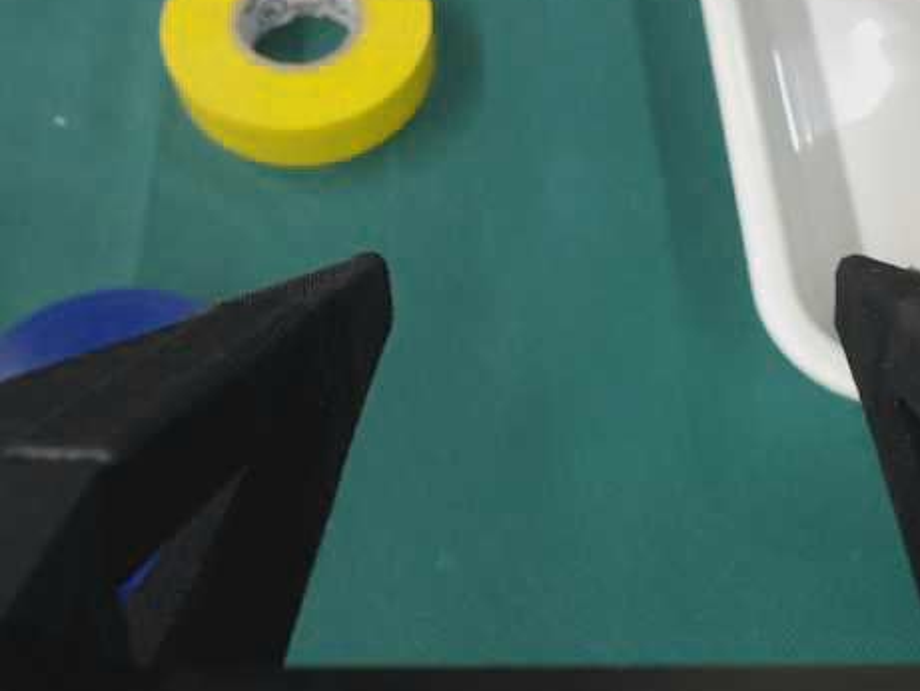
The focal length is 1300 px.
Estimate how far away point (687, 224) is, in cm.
35.7
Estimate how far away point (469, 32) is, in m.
0.38
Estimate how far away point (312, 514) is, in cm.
13.1
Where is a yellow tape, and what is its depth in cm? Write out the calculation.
Location: (308, 114)
Opposite edges: (162, 42), (432, 42)
Size in pixels = 432 − 162 = 270 px
True size ≈ 7.2 cm
Distance = focal length × true size / size in pixels = 1300 × 7.2 / 270 = 34.7 cm
